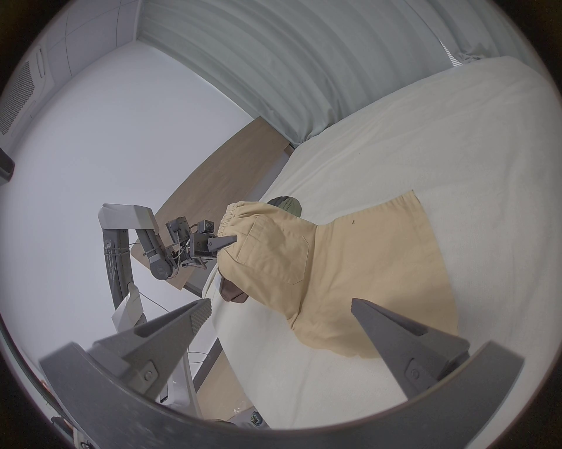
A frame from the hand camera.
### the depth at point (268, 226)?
29.8 centimetres

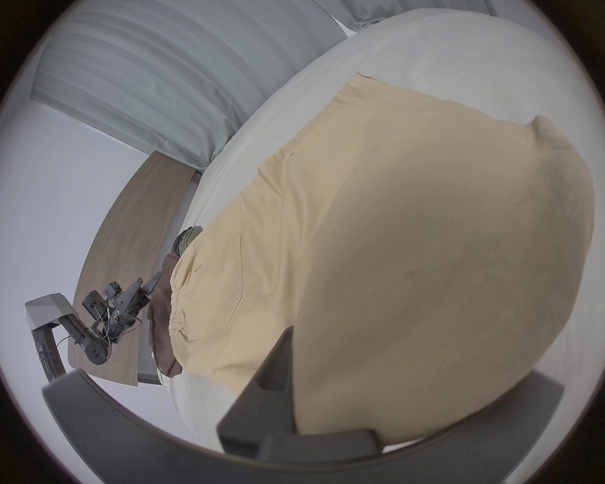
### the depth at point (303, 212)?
16.2 centimetres

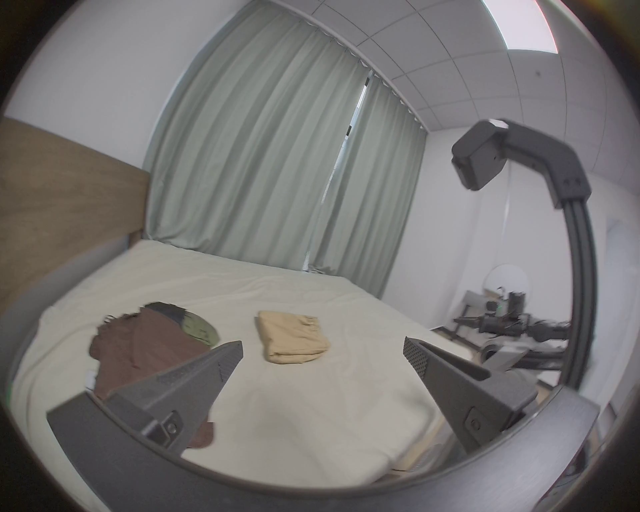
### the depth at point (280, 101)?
115.1 centimetres

